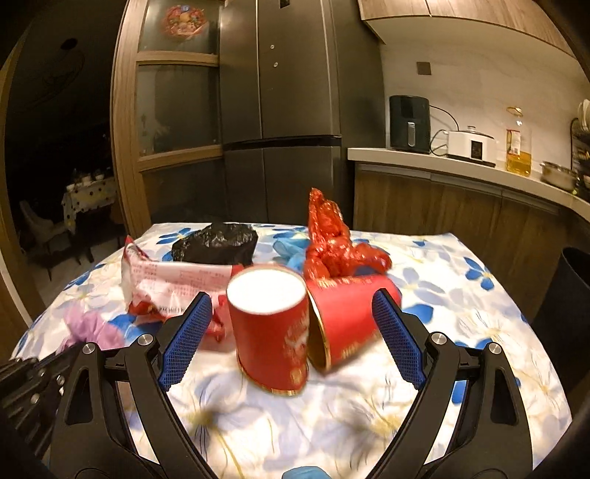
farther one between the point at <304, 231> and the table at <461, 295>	the point at <304, 231>
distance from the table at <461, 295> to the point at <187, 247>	37.6 cm
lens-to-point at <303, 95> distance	73.8 cm
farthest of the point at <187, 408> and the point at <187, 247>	the point at <187, 247>
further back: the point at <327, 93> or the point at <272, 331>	the point at <327, 93>
